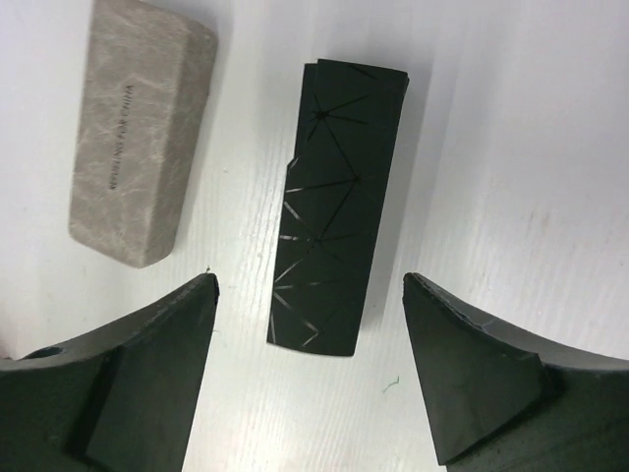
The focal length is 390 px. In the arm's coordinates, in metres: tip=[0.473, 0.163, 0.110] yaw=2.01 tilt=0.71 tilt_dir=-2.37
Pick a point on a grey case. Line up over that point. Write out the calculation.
Grey case: at (151, 54)
Where the gripper would land: (340, 245)
Gap right in the image ≈ -0.111 m
Gap up in the image ≈ 0.102 m
Image right, in the arm's axes = (cos(yaw), sin(yaw)) = (cos(2.01), sin(2.01)) = (-0.425, 0.905)
Image up, in the arm's axes = (-sin(yaw), cos(yaw)) = (-0.905, -0.425)
Move = gap right × image right + gap up × image up = -0.111 × (-0.425, 0.905) + 0.102 × (-0.905, -0.425) = (-0.045, -0.144) m
Target = tip + move = (0.473, 0.163) + (-0.045, -0.144) = (0.428, 0.019) m
Length of the move = √((-0.045)² + (-0.144)²) = 0.151 m
Lined up to begin with (within 0.02 m)? 0.151 ≥ 0.02, so no
